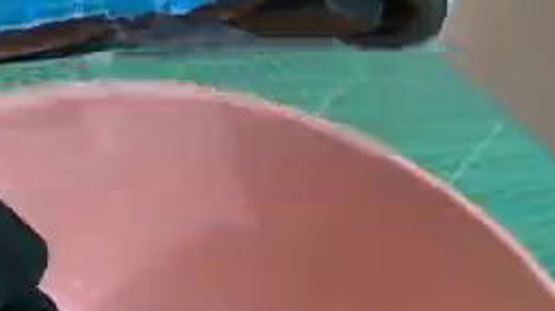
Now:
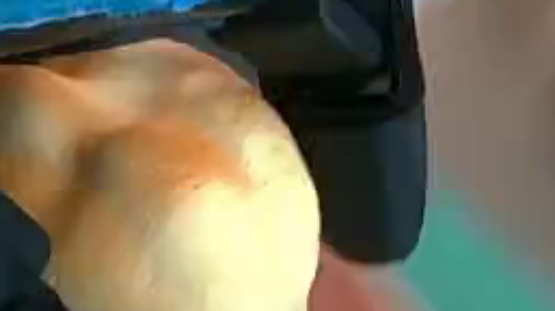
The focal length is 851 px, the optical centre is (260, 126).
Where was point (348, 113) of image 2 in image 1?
moved
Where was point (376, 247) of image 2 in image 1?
moved
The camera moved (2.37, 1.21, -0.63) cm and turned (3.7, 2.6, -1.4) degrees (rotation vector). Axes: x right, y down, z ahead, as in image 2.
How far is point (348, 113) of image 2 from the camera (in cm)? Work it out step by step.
Same point in image 1: it moved, so can't triangulate
Depth by eye: about 14.6 cm
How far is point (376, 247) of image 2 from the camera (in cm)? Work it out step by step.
Same point in image 1: it moved, so can't triangulate
Depth by eye: about 16.4 cm
